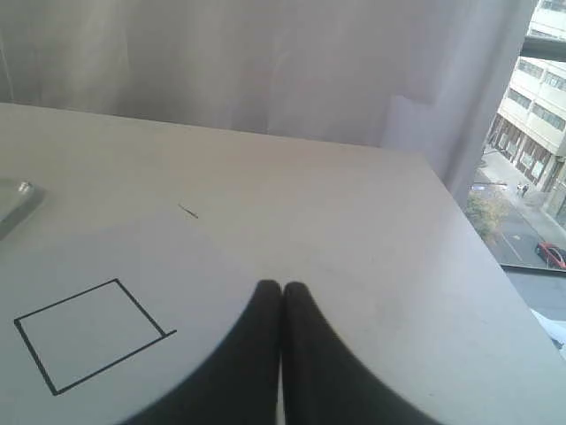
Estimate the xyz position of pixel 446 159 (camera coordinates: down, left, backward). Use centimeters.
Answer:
(-5.8, -28.3, -75.3)

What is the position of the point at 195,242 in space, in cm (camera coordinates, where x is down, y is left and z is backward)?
(4.8, 8.6, -43.3)

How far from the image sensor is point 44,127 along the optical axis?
0.636 m

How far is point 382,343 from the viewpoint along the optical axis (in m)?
0.338

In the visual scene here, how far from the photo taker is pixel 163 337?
326 mm

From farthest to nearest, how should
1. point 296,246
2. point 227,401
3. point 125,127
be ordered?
point 125,127 → point 296,246 → point 227,401

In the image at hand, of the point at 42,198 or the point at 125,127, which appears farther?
the point at 125,127

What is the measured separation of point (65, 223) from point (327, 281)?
0.267 m

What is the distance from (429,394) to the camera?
301 mm

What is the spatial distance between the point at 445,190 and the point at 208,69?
1.316ft

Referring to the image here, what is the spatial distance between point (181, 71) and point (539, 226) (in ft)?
5.524

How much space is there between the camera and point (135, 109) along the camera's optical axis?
72.9 centimetres

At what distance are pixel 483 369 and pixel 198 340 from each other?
0.211 metres

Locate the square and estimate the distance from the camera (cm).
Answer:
[89, 335], 32.2 cm

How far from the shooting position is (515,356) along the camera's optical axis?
0.339 m

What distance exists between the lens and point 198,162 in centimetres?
58.3

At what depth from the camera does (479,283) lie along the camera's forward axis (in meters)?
0.414

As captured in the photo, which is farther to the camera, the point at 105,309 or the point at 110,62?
the point at 110,62
